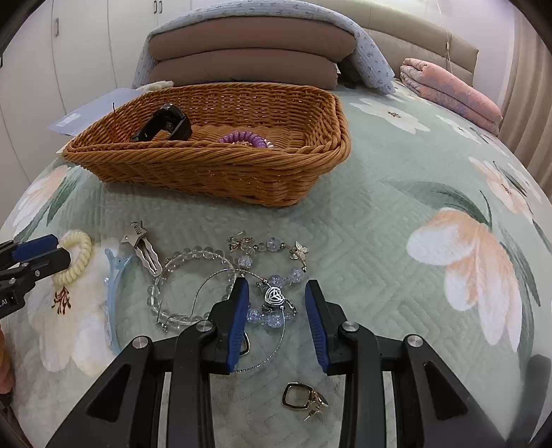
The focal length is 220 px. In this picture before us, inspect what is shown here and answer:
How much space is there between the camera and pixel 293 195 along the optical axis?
155 millimetres

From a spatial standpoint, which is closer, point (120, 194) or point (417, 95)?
point (120, 194)

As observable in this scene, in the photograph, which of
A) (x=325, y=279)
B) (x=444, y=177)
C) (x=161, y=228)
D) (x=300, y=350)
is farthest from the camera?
(x=444, y=177)

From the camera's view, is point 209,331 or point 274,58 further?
point 274,58

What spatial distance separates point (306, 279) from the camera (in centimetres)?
13.3

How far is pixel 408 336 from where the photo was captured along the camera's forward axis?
2.44 inches

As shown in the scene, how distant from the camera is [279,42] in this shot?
1.436 feet

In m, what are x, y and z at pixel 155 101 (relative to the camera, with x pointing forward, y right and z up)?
(0.256, -0.184, 0.189)

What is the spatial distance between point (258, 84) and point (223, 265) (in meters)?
0.225

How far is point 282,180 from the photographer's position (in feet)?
0.433

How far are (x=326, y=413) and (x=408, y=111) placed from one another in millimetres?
665

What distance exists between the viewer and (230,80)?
0.527m

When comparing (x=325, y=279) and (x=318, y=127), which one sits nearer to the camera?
(x=325, y=279)

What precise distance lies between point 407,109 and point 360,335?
64.8cm

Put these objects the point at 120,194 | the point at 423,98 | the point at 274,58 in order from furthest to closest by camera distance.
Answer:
the point at 423,98 > the point at 274,58 > the point at 120,194

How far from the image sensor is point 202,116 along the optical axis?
0.261 m

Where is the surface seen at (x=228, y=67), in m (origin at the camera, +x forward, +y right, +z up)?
(0.486, -0.133, 0.442)

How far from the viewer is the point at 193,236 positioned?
152mm

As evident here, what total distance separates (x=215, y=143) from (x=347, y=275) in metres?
0.117

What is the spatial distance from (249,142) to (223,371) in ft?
0.585

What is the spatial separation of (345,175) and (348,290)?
0.412 ft

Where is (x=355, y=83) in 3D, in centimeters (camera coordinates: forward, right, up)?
(58.7, 26.8, 47.8)

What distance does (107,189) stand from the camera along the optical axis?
19.0 centimetres
